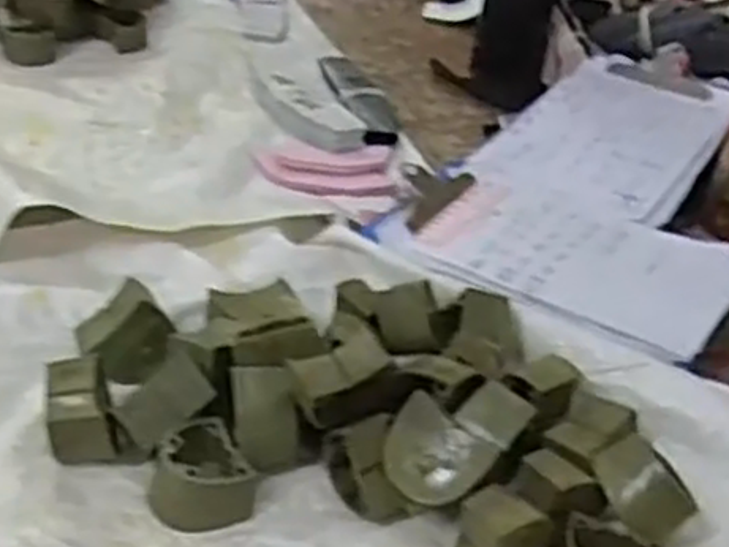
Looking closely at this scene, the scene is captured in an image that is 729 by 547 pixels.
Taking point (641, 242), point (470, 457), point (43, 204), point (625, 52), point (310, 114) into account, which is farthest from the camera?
point (625, 52)

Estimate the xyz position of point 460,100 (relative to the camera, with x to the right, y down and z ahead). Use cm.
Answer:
(8.4, -15.2, 95.7)

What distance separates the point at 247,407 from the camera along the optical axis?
0.538 m

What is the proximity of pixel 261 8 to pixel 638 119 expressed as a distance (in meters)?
0.389

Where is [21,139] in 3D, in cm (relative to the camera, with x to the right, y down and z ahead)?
(-24.6, -9.6, 77.2)

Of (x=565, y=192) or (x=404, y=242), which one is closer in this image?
(x=404, y=242)

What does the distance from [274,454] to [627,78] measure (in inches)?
19.69

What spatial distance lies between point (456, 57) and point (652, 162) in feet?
0.855

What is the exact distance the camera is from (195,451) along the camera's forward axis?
53.7cm

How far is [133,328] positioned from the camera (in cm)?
58.2

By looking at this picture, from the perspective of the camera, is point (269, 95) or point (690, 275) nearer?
point (690, 275)

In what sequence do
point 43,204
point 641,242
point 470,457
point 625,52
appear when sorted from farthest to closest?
point 625,52 → point 641,242 → point 43,204 → point 470,457

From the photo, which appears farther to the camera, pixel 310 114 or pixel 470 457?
pixel 310 114

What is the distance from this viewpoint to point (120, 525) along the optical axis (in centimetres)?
51.6

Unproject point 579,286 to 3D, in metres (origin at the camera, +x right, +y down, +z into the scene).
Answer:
(0.131, 0.008, 0.672)

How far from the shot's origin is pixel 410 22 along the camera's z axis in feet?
3.508

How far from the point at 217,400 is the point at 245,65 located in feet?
1.505

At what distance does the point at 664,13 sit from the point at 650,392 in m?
0.482

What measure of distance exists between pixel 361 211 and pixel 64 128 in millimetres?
239

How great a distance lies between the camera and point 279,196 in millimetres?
763

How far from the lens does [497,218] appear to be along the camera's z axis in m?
0.739

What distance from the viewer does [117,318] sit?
1.902 ft

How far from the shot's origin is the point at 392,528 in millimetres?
531
